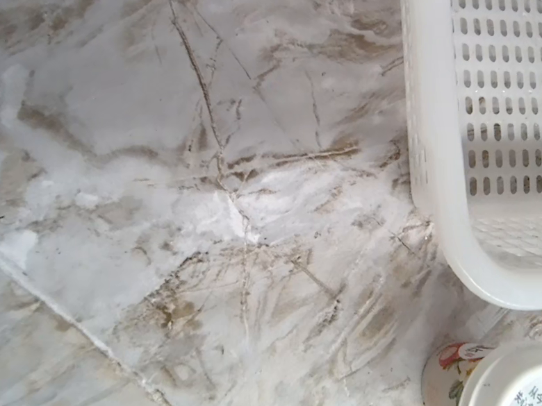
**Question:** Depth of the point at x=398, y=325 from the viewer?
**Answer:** about 0.270 m

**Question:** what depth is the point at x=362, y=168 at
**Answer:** about 0.271 m

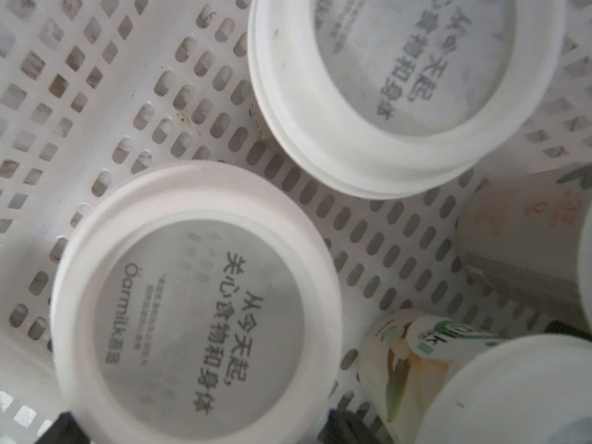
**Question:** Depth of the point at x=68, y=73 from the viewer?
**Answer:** about 0.110 m

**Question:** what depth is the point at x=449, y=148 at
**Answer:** about 0.093 m

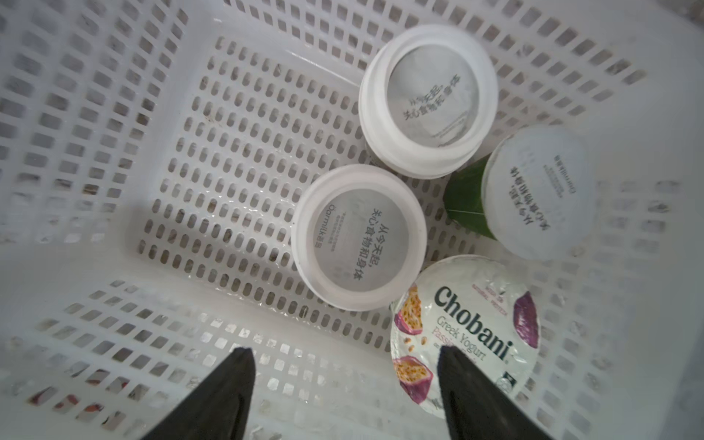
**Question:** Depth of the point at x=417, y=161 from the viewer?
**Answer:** about 0.126 m

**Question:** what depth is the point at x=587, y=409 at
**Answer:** about 0.133 m

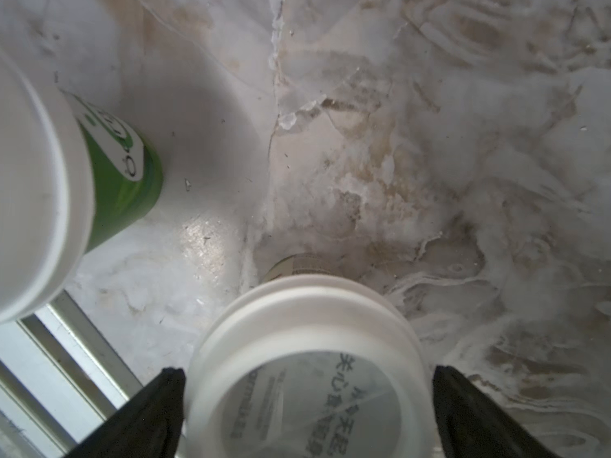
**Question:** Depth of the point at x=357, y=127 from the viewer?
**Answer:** about 0.133 m

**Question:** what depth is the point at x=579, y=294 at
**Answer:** about 0.156 m

